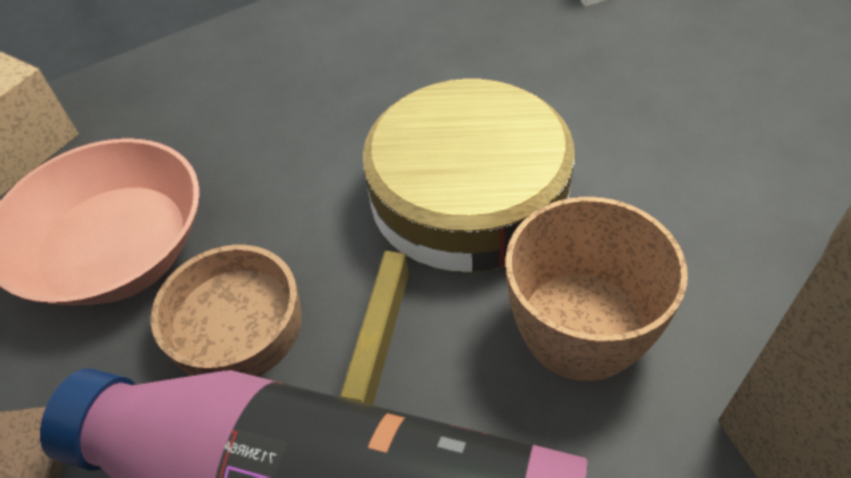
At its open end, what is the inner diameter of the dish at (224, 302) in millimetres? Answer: 49
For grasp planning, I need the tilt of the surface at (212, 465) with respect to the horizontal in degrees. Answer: 22
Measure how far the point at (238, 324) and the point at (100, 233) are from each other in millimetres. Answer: 83
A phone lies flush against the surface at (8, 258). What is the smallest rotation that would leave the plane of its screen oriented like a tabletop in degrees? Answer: 60
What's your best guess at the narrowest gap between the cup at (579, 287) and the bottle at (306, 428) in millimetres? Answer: 33
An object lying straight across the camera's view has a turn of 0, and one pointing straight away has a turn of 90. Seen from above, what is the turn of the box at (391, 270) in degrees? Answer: 78
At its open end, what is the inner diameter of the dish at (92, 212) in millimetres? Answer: 82
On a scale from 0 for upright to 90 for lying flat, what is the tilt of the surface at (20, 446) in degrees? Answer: 90
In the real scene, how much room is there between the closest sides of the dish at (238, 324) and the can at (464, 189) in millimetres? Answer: 42
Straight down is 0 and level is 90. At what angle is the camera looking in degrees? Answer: 38
